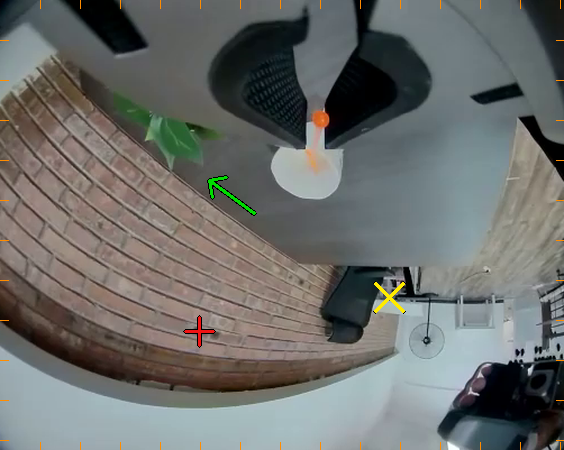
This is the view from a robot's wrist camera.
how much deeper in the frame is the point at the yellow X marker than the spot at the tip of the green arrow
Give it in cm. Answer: 70.8
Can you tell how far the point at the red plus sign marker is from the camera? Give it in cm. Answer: 53.8
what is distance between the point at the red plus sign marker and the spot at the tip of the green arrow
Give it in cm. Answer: 52.3
